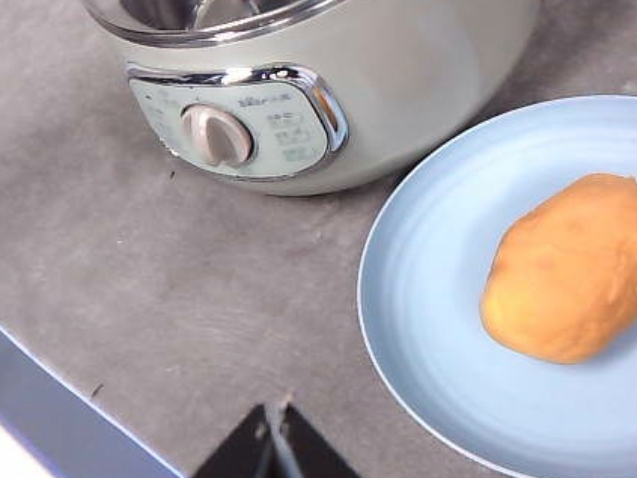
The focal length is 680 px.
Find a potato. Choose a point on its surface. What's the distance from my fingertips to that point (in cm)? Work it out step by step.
Where the fingertips would meet: pixel (273, 421), depth ≈ 13.4 cm
Potato: pixel (579, 266), depth ≈ 27.3 cm
Forward = object depth − fingertip depth = 27.3 − 13.4 = 13.9 cm
Right of the fingertips ≈ 12.2 cm
Down from the fingertips ≈ -3.6 cm
Straight-line distance = √(forward² + right² + down²) = √(13.9² + 12.2² + (-3.6)²) = 18.8 cm
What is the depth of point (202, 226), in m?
0.44
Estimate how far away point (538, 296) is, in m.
0.28
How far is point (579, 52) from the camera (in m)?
0.40
